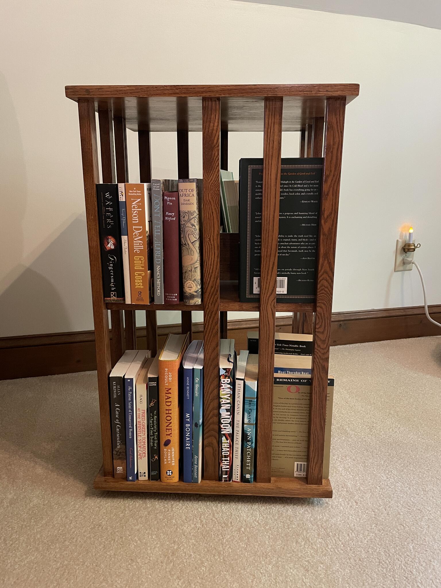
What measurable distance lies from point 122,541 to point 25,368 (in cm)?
98

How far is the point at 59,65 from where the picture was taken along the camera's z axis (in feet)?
4.84

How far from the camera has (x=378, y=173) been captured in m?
1.92

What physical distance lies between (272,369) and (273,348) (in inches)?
2.1

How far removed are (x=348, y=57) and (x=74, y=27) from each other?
41.9 inches

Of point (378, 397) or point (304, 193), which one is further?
point (378, 397)

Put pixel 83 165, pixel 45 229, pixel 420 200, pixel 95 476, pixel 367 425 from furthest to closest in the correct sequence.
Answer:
pixel 420 200, pixel 45 229, pixel 367 425, pixel 95 476, pixel 83 165

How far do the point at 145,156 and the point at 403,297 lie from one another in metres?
1.44

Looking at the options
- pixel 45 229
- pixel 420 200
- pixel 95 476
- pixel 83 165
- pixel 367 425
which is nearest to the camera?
pixel 83 165

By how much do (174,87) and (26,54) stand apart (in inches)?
36.0

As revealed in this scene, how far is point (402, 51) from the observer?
5.95 ft

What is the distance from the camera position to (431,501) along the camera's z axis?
1.01 metres

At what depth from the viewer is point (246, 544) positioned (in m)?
0.88

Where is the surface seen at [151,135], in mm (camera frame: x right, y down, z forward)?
(-262, -606, 1630)

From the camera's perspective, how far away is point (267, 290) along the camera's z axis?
0.93m

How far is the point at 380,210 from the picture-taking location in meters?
1.96

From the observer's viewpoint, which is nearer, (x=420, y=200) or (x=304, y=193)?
(x=304, y=193)

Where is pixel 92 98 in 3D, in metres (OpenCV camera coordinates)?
(-0.26, -0.40, 0.87)

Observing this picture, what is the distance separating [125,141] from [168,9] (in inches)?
26.9

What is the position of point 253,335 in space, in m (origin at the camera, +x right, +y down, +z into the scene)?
(0.10, 0.12, 1.24)

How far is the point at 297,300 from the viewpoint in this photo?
95 centimetres

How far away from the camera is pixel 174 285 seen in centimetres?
94

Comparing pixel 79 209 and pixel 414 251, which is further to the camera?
pixel 414 251
